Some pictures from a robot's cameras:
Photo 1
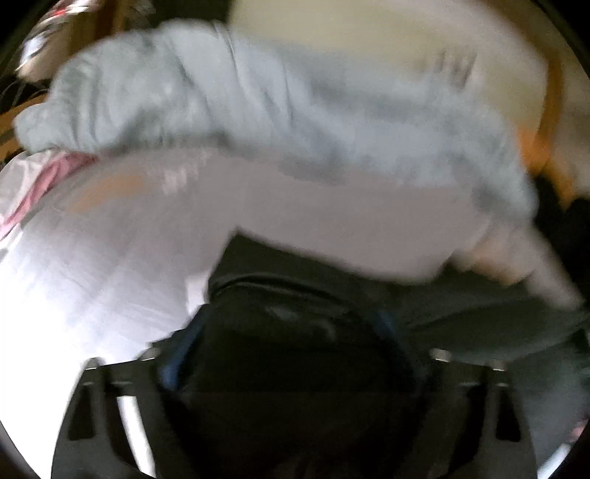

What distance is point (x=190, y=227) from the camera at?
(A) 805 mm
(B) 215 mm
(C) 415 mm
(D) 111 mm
B
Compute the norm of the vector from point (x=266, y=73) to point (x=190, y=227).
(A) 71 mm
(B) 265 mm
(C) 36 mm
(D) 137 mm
B
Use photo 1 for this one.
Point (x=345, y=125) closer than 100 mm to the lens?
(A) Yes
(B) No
B
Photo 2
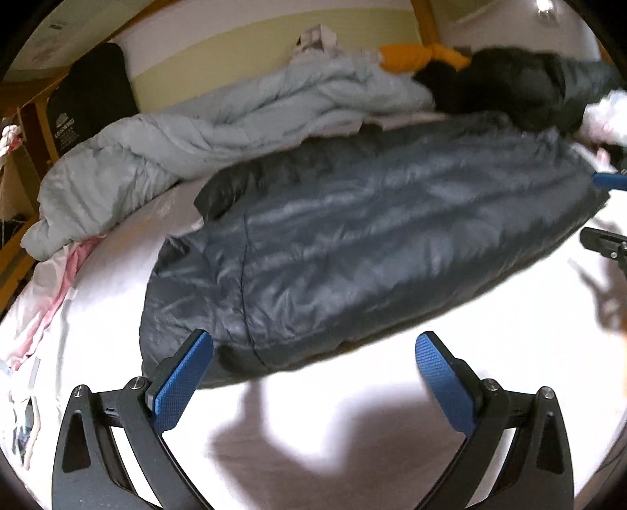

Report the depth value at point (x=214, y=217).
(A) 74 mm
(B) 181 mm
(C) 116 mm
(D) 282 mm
D
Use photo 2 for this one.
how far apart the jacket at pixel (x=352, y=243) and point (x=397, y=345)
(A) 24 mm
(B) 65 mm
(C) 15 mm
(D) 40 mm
B
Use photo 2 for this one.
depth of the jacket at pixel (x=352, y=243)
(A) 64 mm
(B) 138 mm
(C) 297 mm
B
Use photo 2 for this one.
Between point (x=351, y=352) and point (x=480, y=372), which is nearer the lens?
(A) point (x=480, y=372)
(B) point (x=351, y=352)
A
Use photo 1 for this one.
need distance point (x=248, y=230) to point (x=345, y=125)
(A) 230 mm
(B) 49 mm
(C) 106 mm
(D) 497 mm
A
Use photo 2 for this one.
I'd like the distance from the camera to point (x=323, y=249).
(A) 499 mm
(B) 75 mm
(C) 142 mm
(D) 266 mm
C
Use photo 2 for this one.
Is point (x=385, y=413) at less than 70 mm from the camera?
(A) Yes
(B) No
B
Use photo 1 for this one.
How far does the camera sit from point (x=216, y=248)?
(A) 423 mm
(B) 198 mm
B
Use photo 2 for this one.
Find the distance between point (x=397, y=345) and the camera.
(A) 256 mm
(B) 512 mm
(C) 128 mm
C
